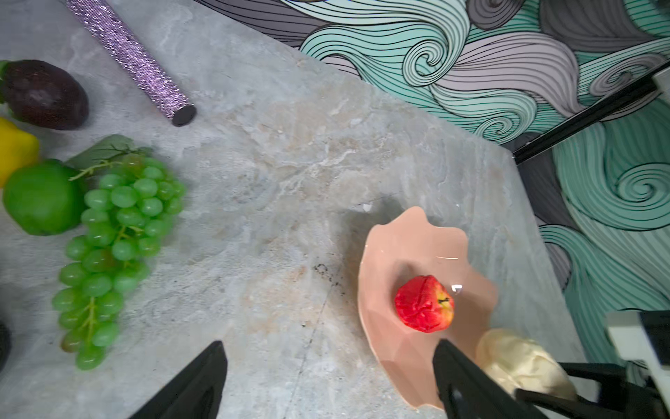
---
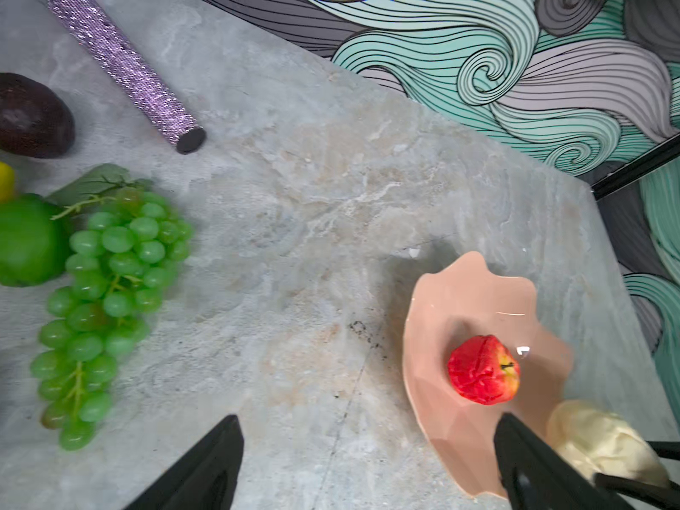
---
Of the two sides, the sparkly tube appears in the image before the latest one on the left.
